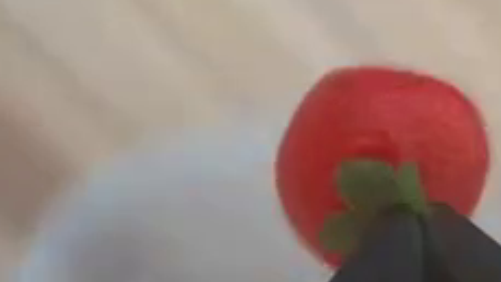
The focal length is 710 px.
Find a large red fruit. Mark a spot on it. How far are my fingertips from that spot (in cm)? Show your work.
Where the fingertips would meet: pixel (423, 225), depth ≈ 10.9 cm
Large red fruit: pixel (386, 114), depth ≈ 11.9 cm
Forward = object depth − fingertip depth = 11.9 − 10.9 = 1.0 cm
Right of the fingertips ≈ -0.5 cm
Down from the fingertips ≈ -1.7 cm
Straight-line distance = √(forward² + right² + down²) = √(1.0² + (-0.5)² + (-1.7)²) = 2.0 cm
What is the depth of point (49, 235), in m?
0.227
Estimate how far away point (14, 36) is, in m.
0.240
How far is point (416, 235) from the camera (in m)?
0.092
